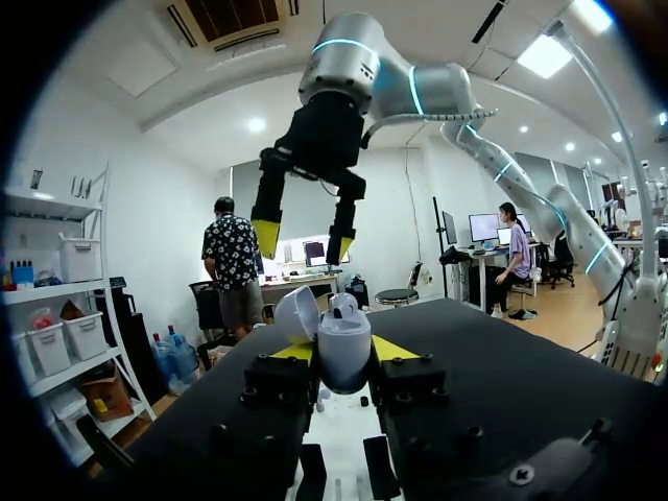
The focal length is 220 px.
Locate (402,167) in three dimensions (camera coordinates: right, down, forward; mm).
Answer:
(856, -1285, 2979)

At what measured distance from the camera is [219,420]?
20.9 cm

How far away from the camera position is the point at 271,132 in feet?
7.32

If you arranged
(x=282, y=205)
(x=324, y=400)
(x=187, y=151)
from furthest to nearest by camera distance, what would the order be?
(x=282, y=205) > (x=187, y=151) > (x=324, y=400)

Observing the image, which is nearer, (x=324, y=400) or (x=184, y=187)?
(x=324, y=400)

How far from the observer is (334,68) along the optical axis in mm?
177

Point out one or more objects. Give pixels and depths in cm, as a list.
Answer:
- case [342, 339]: 9.4 cm
- lid [296, 314]: 10.2 cm

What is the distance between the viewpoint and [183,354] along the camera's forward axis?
126.1 centimetres

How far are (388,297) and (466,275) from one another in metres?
1.53

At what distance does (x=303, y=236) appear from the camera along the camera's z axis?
114.82 inches

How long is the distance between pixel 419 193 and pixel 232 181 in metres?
2.79

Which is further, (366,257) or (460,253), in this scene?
(366,257)

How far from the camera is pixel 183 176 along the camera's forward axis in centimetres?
209.4

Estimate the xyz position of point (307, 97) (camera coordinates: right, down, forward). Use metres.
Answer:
(-0.044, -0.191, 0.214)

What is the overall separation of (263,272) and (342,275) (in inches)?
40.91

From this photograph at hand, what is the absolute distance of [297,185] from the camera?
2925 millimetres

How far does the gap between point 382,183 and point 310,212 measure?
1.09m

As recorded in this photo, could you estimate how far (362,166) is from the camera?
2963 mm
